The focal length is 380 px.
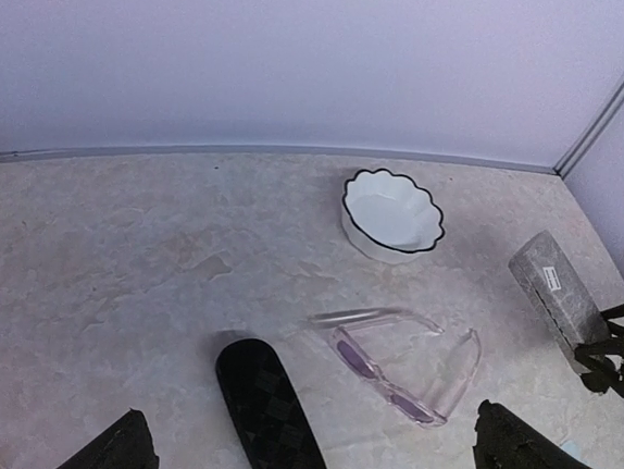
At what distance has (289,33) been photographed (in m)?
0.45

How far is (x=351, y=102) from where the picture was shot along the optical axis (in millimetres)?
561

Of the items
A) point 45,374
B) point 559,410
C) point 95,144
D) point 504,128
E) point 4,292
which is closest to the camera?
point 45,374

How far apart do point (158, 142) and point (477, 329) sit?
1.705ft

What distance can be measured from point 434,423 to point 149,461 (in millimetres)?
349

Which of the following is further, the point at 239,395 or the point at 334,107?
the point at 334,107

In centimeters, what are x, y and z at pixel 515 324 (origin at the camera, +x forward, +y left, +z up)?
(46.8, -28.1, -12.3)

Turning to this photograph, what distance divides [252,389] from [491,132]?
636mm

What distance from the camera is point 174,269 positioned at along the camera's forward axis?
40.2 cm

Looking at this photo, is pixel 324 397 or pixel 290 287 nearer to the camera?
pixel 324 397

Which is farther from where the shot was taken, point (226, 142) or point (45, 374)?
point (226, 142)

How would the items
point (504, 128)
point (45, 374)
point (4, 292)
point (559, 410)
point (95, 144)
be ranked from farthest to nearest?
1. point (504, 128)
2. point (95, 144)
3. point (559, 410)
4. point (4, 292)
5. point (45, 374)

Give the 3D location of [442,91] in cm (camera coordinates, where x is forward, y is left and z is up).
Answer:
(57.7, -21.4, 23.4)

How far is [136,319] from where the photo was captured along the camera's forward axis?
1.168 ft

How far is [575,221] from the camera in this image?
67.8 cm

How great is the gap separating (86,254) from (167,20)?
0.29 m

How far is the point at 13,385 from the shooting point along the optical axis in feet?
0.90

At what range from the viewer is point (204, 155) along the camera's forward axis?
1.710ft

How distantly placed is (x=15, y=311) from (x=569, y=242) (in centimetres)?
86.6

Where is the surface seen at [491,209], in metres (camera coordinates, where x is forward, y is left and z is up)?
(0.611, -0.309, 0.044)

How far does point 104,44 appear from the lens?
38.9 centimetres

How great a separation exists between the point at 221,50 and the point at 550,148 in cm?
73.3

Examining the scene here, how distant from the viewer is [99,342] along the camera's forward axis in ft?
1.08
